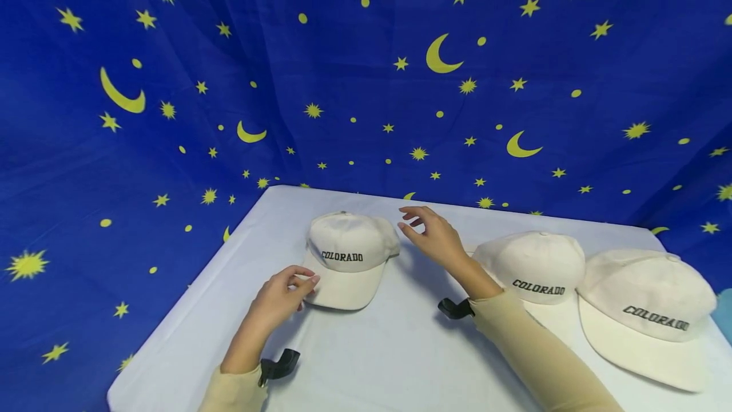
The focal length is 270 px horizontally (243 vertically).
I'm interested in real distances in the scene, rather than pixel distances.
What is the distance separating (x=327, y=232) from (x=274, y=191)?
33.7cm

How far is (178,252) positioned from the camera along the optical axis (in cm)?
52.6

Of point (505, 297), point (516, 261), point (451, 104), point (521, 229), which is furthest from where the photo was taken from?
point (521, 229)

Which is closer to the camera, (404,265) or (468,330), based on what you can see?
(468,330)

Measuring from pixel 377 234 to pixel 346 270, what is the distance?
101 mm

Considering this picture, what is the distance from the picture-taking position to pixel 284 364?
40.2 centimetres

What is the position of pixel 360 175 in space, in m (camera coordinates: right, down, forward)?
(-0.020, -0.091, 0.733)

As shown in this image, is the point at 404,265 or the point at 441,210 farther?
the point at 441,210

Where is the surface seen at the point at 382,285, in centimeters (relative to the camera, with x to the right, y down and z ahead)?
(2.9, 18.3, 56.1)

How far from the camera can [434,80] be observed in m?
0.525

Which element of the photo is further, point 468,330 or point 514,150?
point 514,150

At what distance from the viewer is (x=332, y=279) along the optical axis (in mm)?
533

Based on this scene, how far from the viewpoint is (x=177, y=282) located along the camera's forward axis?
1.781 ft

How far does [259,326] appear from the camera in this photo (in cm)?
37.4

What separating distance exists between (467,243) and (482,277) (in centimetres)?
19.1

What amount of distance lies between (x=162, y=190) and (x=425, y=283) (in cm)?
52.1

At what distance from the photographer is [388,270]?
0.586m

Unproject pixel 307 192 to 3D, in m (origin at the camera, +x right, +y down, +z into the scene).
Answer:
(-0.178, -0.044, 0.795)

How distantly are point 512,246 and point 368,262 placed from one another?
27.6cm

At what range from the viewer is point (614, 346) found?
0.505 metres

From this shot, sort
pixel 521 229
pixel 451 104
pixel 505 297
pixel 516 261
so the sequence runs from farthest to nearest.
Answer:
pixel 521 229 > pixel 451 104 > pixel 516 261 > pixel 505 297

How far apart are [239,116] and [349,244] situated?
0.415 metres

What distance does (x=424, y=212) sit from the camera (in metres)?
0.500
